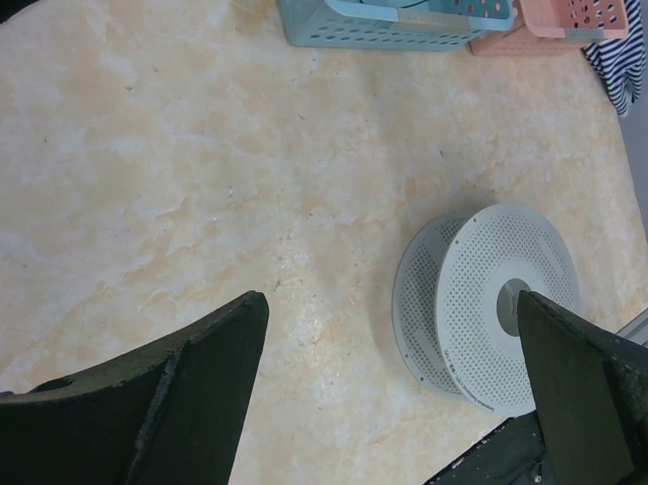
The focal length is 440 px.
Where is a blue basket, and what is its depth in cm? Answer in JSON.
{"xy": [325, 22], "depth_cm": 33.5}
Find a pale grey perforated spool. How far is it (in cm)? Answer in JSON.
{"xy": [414, 286], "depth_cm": 43.1}
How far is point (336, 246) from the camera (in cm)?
38.9
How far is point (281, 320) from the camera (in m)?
0.36
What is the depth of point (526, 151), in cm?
54.6
